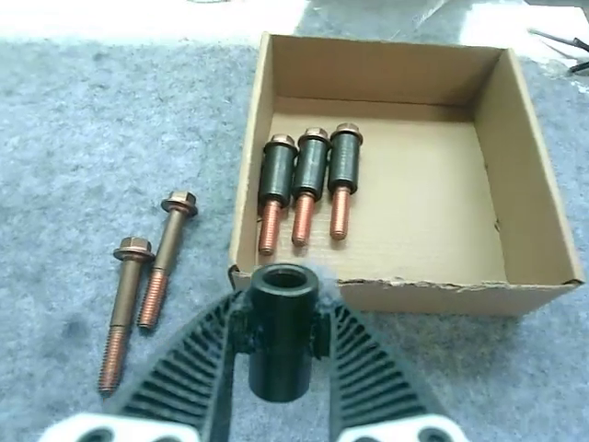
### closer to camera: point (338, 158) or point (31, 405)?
point (31, 405)

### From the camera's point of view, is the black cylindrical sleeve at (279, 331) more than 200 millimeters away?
no

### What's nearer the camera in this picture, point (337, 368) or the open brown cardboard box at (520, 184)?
point (337, 368)

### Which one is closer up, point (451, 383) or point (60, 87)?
point (451, 383)

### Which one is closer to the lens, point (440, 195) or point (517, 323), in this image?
point (517, 323)

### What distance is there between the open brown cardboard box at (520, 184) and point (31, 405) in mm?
266 millimeters

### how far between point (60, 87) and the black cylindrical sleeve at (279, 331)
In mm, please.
266 millimeters

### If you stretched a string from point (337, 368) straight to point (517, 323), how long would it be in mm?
166 millimeters

